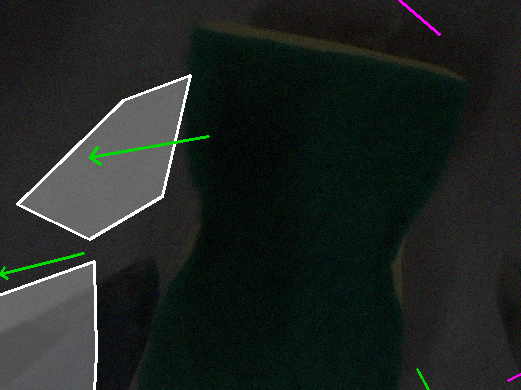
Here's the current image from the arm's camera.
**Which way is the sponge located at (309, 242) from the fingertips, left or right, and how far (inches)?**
Maybe 0.2 inches left.

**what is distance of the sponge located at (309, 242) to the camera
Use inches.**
Looks like 5.2 inches.

